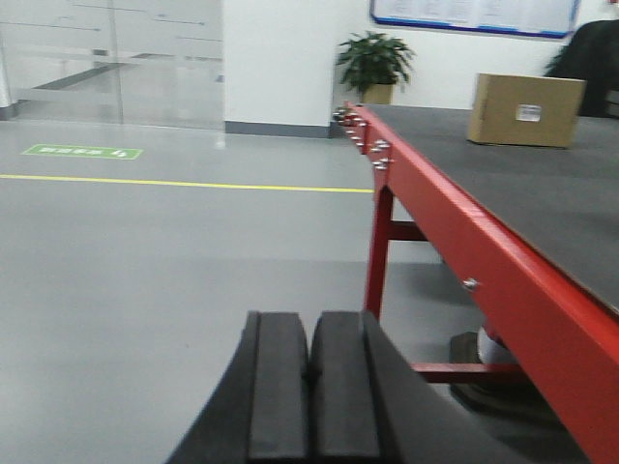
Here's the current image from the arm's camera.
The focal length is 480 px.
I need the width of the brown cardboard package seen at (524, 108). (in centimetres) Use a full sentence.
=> The physical width of the brown cardboard package seen at (524, 108) comes out to 13.4 centimetres.
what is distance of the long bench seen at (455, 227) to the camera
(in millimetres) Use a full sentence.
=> In camera coordinates, the long bench seen at (455, 227) has a depth of 712 millimetres.
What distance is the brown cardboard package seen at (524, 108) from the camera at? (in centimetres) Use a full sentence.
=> From the lens, the brown cardboard package seen at (524, 108) is about 99.5 centimetres away.
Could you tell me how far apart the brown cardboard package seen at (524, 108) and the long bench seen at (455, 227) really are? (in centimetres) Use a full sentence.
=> Measured in 3D, the distance from the brown cardboard package seen at (524, 108) to the long bench seen at (455, 227) is 43.5 centimetres.
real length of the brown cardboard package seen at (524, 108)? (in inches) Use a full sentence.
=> The longest side of the brown cardboard package seen at (524, 108) is approximately 8.5 inches.
